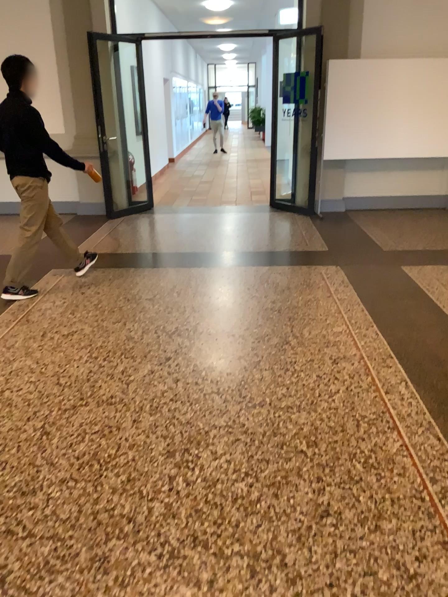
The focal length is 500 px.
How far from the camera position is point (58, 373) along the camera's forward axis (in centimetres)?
290

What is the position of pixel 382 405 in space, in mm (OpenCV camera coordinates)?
(808, 576, 2520)

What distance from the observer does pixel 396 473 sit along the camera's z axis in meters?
2.07

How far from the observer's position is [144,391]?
106 inches

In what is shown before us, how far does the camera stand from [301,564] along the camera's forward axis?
1671mm

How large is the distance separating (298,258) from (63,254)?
86.1 inches

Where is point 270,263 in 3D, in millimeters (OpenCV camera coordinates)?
(448, -267, 4680)

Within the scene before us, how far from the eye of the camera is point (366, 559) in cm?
168

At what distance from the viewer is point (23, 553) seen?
5.69ft

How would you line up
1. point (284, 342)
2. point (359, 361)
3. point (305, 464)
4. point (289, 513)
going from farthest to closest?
1. point (284, 342)
2. point (359, 361)
3. point (305, 464)
4. point (289, 513)

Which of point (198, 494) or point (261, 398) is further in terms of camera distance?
point (261, 398)

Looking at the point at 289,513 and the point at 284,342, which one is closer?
the point at 289,513

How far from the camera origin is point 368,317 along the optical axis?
11.5ft

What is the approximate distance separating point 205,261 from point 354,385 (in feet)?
7.77

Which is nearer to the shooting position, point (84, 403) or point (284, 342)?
point (84, 403)

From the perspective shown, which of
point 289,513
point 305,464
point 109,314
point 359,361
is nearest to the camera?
point 289,513

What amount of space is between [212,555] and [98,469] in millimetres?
662

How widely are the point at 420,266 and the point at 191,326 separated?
230cm

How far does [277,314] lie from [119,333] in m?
1.13

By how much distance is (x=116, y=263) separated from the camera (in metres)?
4.75

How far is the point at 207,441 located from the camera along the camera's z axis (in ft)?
7.50

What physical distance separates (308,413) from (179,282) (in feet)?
6.82

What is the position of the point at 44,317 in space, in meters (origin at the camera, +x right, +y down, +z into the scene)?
(-1.31, 0.19, 3.66)
